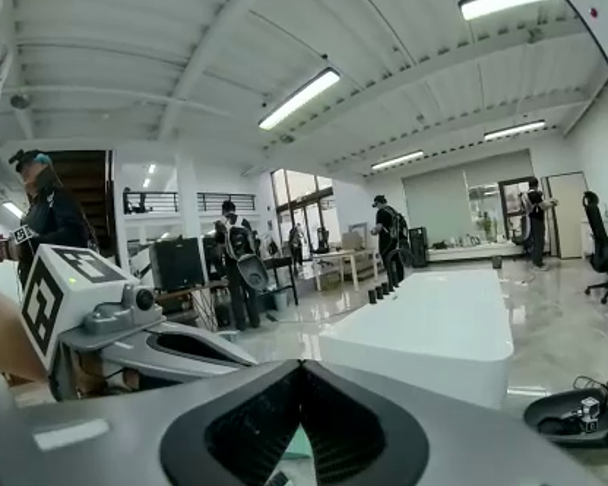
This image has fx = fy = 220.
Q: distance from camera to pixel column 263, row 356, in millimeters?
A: 1866 mm
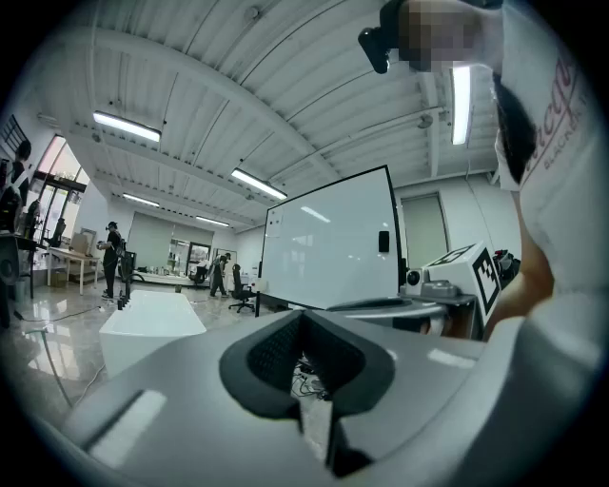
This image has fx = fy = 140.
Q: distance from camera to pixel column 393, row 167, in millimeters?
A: 2132 mm
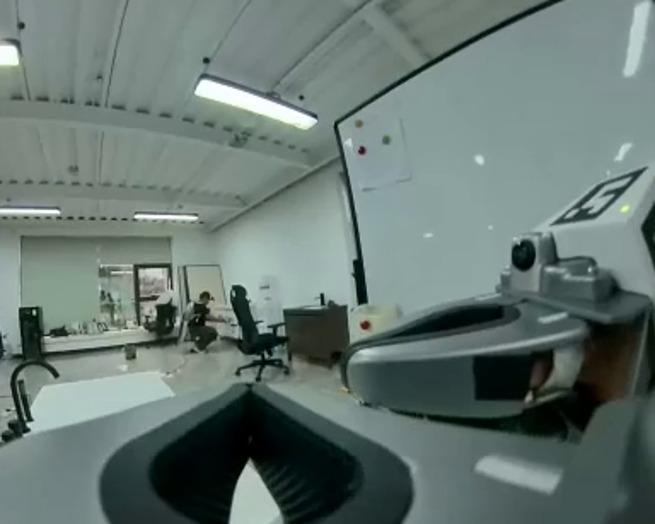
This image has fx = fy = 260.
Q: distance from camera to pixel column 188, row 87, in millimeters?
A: 1744 mm
